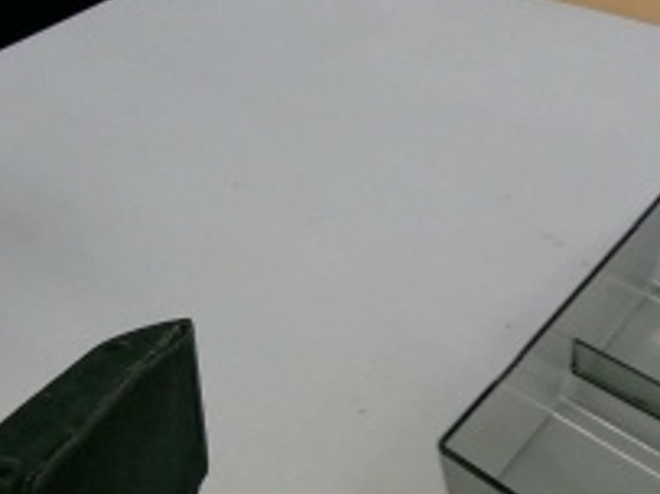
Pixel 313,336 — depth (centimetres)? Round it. 26 centimetres.
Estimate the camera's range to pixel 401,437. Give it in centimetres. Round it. 22 centimetres.
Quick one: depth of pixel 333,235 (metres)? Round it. 0.30 metres.
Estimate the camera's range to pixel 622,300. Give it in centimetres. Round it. 22 centimetres.
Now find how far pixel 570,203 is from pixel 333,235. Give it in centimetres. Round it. 10 centimetres.
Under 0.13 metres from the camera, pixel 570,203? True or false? False.
